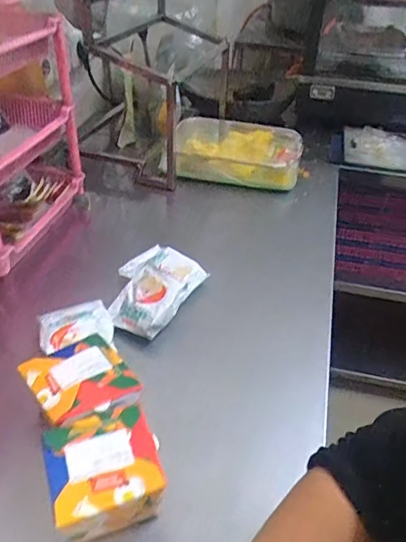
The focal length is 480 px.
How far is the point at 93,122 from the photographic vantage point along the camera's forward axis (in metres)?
1.250

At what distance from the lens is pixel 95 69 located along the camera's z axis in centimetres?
111.4

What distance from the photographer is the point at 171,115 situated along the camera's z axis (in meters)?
0.922

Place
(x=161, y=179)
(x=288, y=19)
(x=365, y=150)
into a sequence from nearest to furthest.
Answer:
1. (x=161, y=179)
2. (x=365, y=150)
3. (x=288, y=19)

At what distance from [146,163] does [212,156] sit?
0.136 meters

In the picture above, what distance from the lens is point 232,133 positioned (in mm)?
1096

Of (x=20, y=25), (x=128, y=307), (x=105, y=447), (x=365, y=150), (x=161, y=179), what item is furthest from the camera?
(x=365, y=150)

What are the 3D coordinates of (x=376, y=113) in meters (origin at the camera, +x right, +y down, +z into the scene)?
(0.468, -0.423, 1.316)

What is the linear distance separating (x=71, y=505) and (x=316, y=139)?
0.897m

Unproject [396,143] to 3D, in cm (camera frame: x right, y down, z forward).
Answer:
(47.9, -31.5, 120.6)

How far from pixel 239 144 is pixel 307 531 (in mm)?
894

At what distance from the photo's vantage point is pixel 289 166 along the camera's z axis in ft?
3.255

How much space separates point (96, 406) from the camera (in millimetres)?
499

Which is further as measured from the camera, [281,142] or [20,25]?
[281,142]

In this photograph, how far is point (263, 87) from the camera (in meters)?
1.336

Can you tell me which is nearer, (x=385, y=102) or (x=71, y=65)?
(x=71, y=65)

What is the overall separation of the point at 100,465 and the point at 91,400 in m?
0.079

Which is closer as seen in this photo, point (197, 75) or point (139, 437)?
point (139, 437)

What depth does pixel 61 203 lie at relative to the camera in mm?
875

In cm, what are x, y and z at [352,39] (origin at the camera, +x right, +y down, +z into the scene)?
(47.7, -73.4, 157.4)

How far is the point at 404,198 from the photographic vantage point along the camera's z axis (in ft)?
3.944

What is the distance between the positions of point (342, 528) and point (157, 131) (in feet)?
3.366

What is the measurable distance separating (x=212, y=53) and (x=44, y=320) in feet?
2.557
